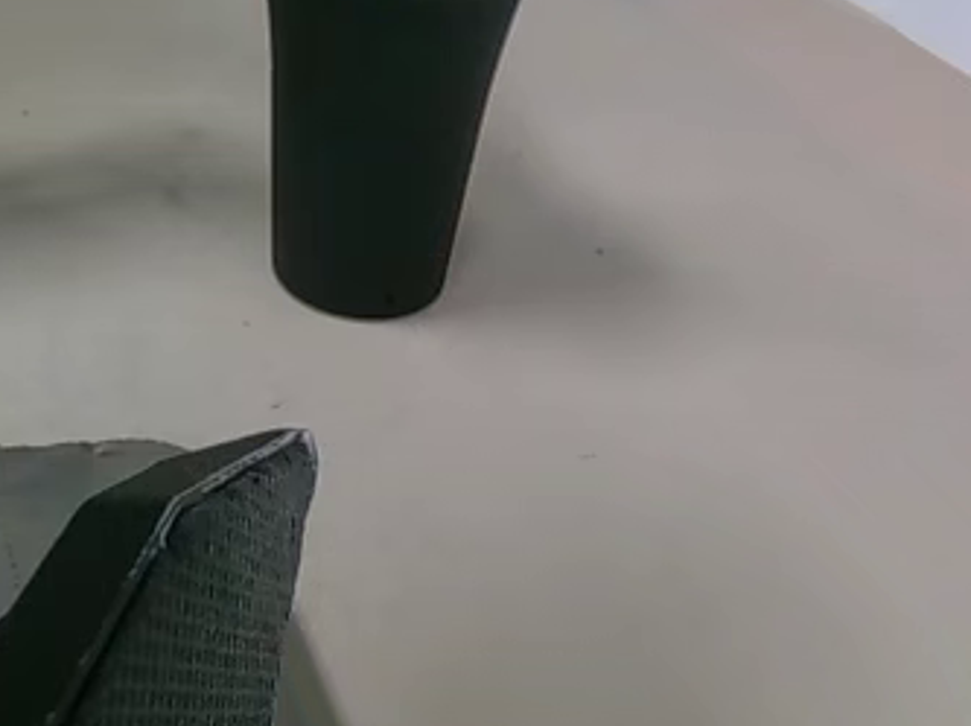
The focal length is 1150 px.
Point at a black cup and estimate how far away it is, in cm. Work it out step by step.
Position in the image: (339, 193)
Endpoints: (272, 114), (485, 104)
Size in the image = sqrt((485 - 272)^2 + (114 - 104)^2) = 213 px
Real size: about 6.1 cm
Depth = focal length * real size / size in the image = 1150 * 6.1 / 213 = 32.9 cm
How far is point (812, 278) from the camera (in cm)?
43.9
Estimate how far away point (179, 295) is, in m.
0.35
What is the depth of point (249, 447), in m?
0.10
